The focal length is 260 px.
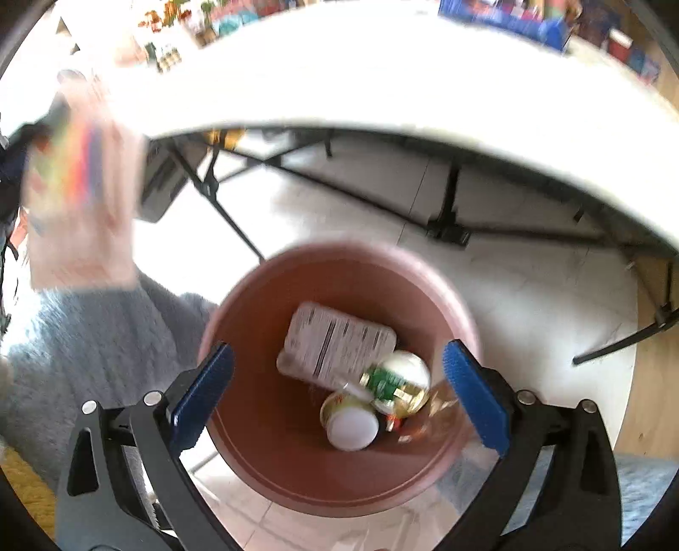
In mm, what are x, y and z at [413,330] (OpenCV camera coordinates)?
(93, 75, 317)

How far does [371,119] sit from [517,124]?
0.060 metres

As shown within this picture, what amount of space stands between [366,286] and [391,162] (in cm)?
57.5

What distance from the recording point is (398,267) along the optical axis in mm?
235

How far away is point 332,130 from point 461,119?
0.173ft

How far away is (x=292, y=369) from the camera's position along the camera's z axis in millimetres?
334

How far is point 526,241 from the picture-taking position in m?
0.541

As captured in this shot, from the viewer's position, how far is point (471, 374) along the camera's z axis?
0.082m

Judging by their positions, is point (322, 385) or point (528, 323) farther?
point (528, 323)

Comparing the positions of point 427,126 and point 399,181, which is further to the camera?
point 399,181

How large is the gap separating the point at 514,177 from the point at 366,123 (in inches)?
2.34

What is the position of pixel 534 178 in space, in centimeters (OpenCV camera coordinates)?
(6.9, -3.3, 7.0)

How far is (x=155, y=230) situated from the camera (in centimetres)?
88.7

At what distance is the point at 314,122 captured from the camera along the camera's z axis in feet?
0.323

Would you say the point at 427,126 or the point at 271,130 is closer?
the point at 427,126

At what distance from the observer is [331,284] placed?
1.009ft

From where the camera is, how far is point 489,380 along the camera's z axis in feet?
0.241
